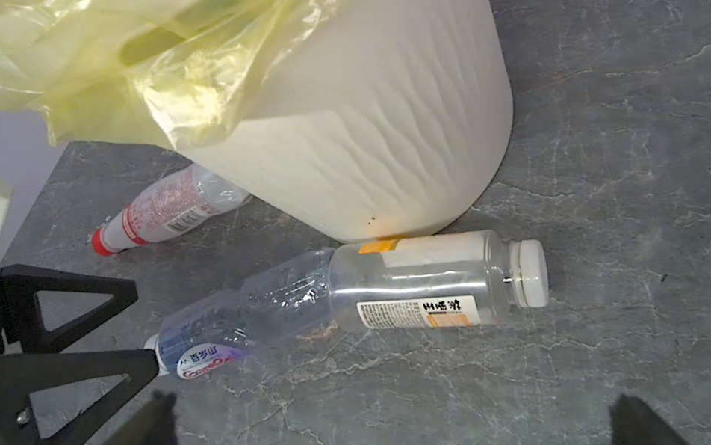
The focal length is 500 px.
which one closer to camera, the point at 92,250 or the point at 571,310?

Between the point at 92,250 and the point at 571,310, the lens is nearest to the point at 571,310.

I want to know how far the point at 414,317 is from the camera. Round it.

The point at 414,317 lies at roughly 35 centimetres from the camera.

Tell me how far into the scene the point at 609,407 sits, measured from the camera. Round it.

By my estimate, the point at 609,407 is 31 centimetres from the camera.

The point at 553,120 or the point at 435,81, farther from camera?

Of the point at 553,120 and the point at 435,81, the one sitting further away is the point at 553,120.

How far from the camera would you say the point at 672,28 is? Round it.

Measured from the camera, the point at 672,28 is 37 centimetres away.

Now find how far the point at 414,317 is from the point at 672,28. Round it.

The point at 672,28 and the point at 414,317 sit about 29 centimetres from each other.

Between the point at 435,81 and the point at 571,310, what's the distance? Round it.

The actual distance between the point at 435,81 and the point at 571,310 is close to 18 centimetres.

